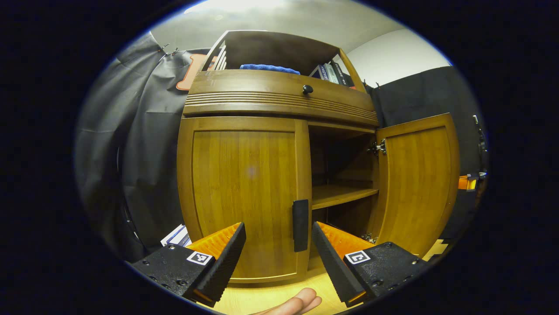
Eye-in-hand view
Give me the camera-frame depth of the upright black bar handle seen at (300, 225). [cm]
23.2
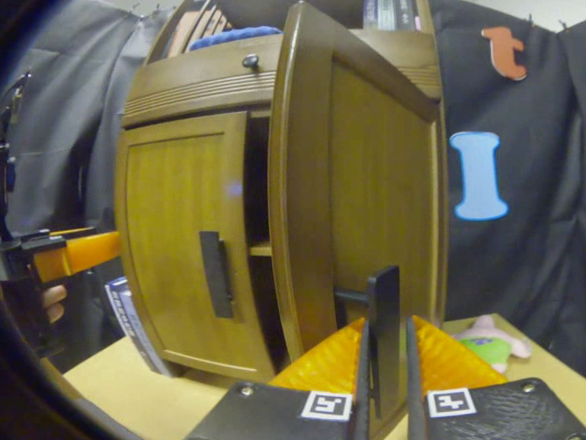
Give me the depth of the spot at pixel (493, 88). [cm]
62.4
